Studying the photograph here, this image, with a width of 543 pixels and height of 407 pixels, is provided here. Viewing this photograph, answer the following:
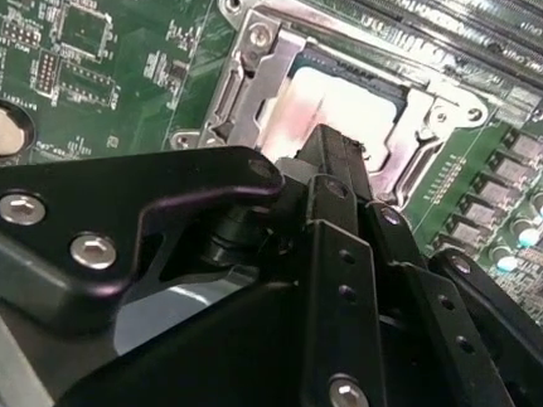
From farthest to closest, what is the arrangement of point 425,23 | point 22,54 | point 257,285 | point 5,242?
1. point 22,54
2. point 425,23
3. point 257,285
4. point 5,242

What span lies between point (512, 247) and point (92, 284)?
0.616ft

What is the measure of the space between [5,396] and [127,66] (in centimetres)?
13.6

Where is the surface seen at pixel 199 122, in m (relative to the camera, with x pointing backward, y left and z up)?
(-0.191, 0.027, 0.031)

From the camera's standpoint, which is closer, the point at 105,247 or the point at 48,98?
the point at 105,247

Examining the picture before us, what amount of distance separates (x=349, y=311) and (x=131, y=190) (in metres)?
0.04

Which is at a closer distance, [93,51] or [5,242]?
[5,242]

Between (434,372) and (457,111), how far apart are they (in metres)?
0.12

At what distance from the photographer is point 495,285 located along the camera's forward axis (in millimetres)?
115

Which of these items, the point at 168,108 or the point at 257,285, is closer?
the point at 257,285

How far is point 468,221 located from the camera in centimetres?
19.9

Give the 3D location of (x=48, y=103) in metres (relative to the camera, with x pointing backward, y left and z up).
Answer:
(-0.193, 0.085, 0.038)

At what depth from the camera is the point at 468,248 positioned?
0.678 ft

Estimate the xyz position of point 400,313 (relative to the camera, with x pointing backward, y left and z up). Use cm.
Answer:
(-9.7, -2.5, -2.1)

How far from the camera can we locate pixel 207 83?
0.601ft

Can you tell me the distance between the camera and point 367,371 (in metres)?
0.07

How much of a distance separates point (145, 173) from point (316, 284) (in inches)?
1.46

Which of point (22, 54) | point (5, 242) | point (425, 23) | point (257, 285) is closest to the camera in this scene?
point (5, 242)

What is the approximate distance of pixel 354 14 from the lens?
0.16 metres

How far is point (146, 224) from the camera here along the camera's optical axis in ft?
0.28

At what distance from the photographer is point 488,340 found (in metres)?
0.10

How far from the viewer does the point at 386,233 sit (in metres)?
0.12

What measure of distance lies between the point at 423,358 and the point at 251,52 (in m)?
0.12
